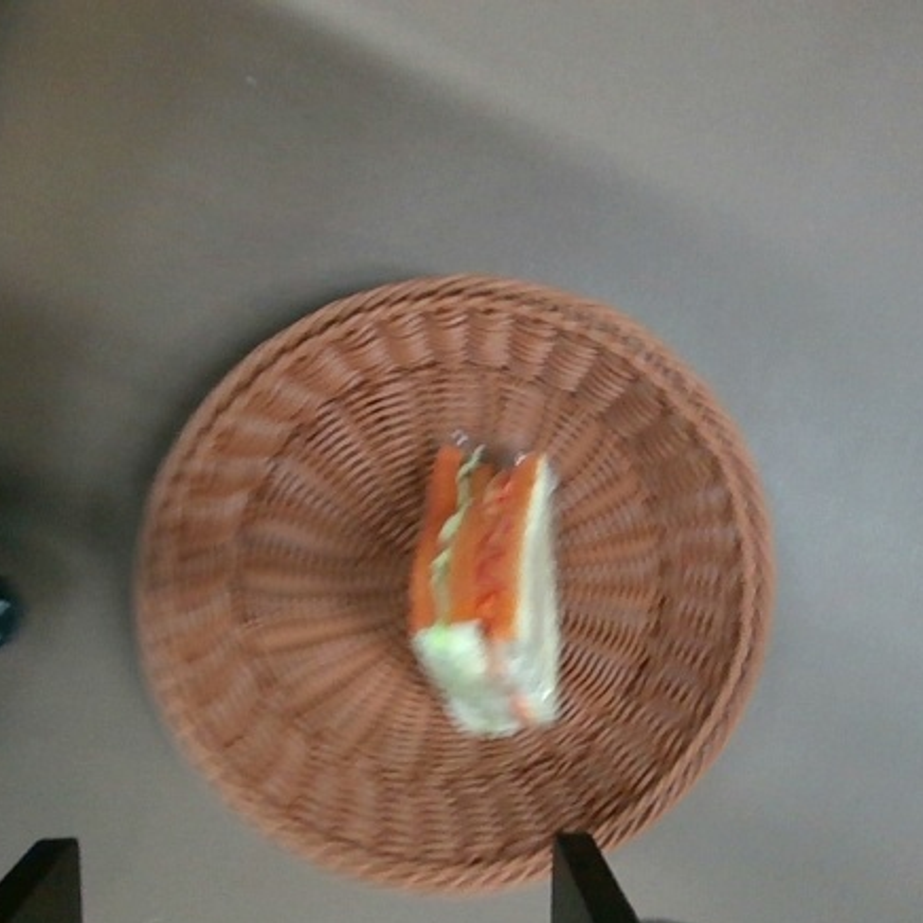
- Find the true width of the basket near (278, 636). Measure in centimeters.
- The physical width of the basket near (278, 636) comes out to 28.9 cm.
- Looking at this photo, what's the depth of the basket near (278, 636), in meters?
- The range from the camera to the basket near (278, 636) is 0.413 m.
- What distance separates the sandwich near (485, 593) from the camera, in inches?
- Along the camera's viewing axis, the sandwich near (485, 593) is 12.0 in out.
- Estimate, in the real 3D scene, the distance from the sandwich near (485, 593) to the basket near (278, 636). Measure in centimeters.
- The real-world distance between the sandwich near (485, 593) and the basket near (278, 636) is approximately 14.9 cm.
